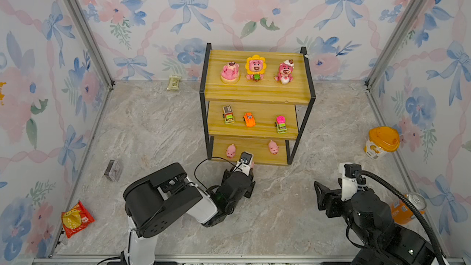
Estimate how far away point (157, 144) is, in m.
1.031
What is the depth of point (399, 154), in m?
1.056
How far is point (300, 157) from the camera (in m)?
0.991
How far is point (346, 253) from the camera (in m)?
0.799
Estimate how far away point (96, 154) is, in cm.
100.5
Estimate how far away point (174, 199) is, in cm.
50.9
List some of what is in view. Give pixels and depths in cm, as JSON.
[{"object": "green truck pink load", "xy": [281, 123], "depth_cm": 83.7}, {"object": "pink bear figure lying", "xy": [285, 72], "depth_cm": 71.6}, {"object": "green truck with box", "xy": [227, 111], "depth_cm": 85.5}, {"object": "pink bear on round base", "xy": [231, 73], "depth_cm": 72.8}, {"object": "sunflower pink bear toy", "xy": [255, 65], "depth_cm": 72.1}, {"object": "red snack bag", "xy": [78, 218], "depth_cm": 82.2}]
